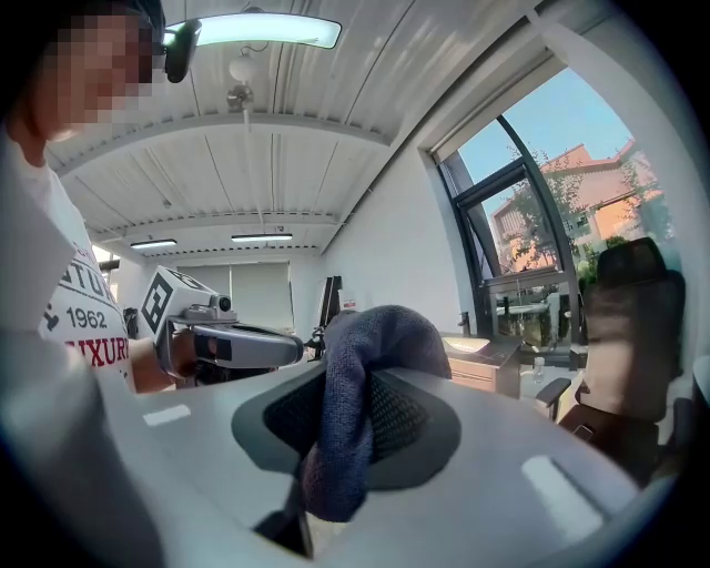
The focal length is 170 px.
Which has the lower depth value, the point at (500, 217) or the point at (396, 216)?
The point at (500, 217).
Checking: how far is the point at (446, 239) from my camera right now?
Roughly 135 centimeters.
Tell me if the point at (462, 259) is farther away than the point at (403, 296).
No.
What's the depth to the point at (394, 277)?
Roughly 212 centimeters.
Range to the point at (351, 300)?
Roughly 268 centimeters.
